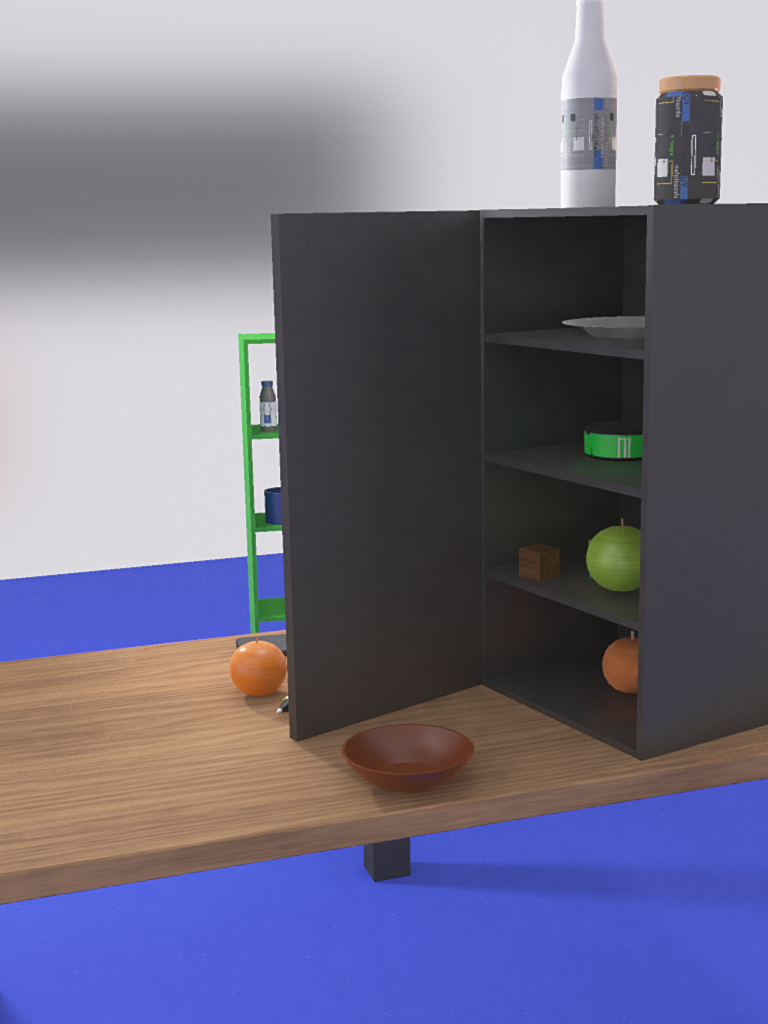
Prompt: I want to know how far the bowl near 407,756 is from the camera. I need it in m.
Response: I'd say 1.44 m.

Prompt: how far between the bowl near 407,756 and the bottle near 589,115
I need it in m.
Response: It's about 0.71 m.

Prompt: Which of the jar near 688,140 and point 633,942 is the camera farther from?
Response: Farther: point 633,942

